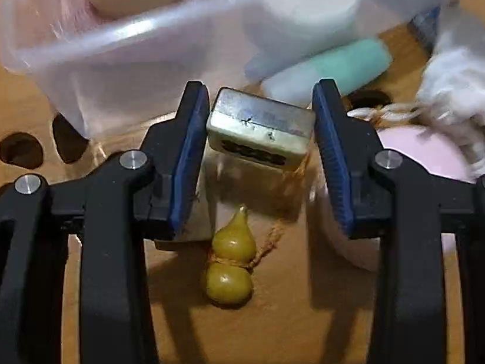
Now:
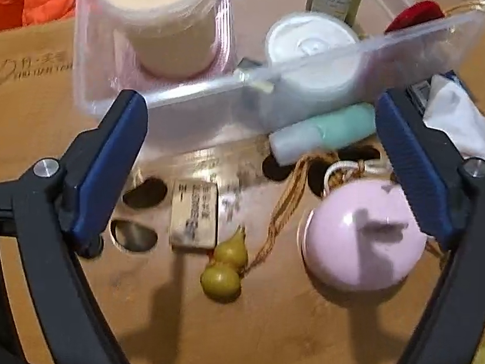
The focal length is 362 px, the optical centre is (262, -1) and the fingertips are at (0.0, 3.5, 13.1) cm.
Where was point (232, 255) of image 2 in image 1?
[236, 247]
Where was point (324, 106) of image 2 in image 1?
[323, 42]
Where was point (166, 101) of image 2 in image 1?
[124, 40]
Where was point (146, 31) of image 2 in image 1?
out of view
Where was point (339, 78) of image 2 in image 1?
[339, 3]
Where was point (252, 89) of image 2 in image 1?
[234, 21]
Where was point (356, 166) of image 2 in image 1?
[373, 113]
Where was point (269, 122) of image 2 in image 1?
[258, 68]
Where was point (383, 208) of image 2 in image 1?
[423, 161]
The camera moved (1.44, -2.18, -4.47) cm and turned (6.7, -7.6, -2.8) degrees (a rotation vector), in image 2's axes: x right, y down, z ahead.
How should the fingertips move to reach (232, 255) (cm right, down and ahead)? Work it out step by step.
Match in image 1: (236, 247)
Lens distortion: too large to triangulate
Depth by eye ≈ 14.3 cm
Right of the camera ≈ -1.5 cm
Down from the camera ≈ 12.4 cm
From the fingertips = (right, down, depth) − fingertips = (-1.5, 12.4, 14.3) − (0.0, 3.5, 13.1) = (-1.5, 8.9, 1.2) cm
If I closed now, would that point be between the fingertips? no
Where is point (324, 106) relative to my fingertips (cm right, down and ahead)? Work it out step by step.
Match in image 1: (323, 42)
Lens distortion: small
Corrected for the turn = (323, 42) rotated by (-6.7, 7.6, 2.8) degrees = (372, 92)
Disparity in x = 372 − 324 = 48 px
Pixels from centre = 372 − 262 = 110 px
Depth = (focal length × move right − pixels from centre × move ahead) / disparity = (362 × 1.44 − 110 × (-4.47)) / 48 = (521.28 − (-491.7)) / 48 = 1012.98 / 48 = 21.1 cm
Right of the camera ≈ 3.7 cm
Down from the camera ≈ 6.5 cm
From the fingertips = (right, down, depth) − fingertips = (3.7, 6.5, 21.1) − (0.0, 3.5, 13.1) = (3.7, 3.0, 8.0) cm
If I closed now, would that point be between the fingertips? no
